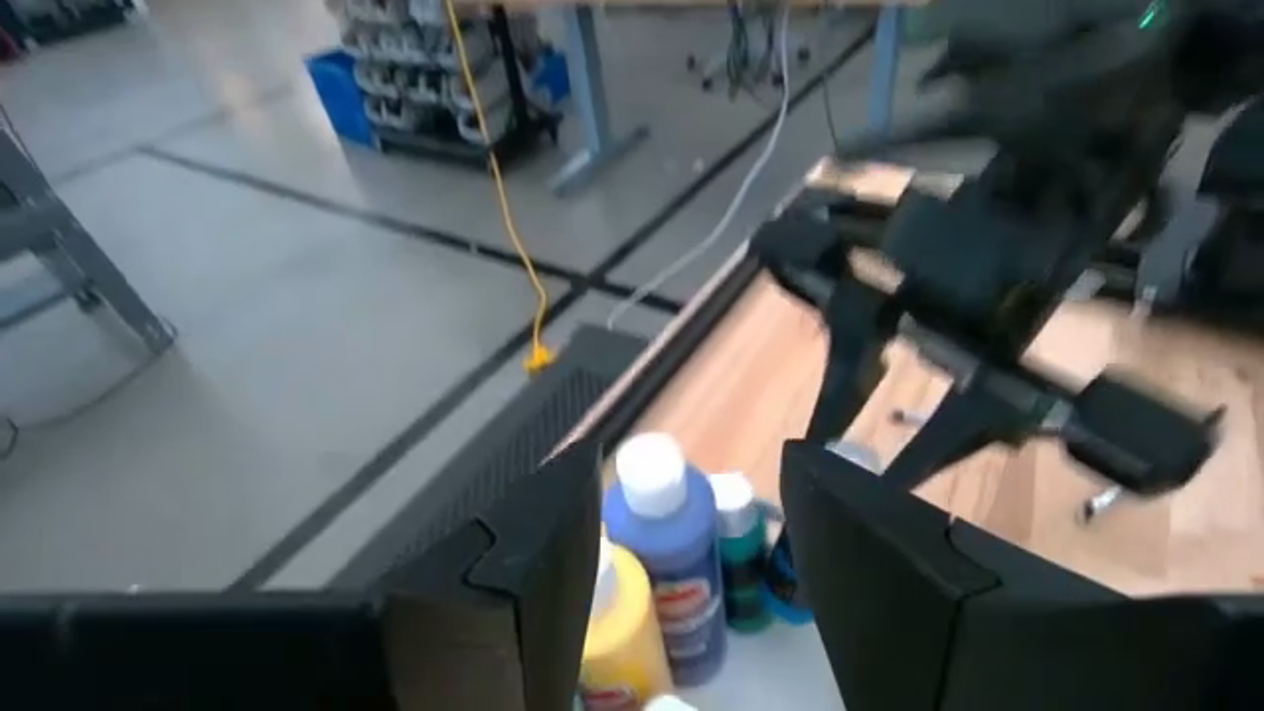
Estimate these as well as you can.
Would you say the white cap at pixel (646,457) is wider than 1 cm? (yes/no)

Yes

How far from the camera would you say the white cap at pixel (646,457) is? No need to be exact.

About 10 in

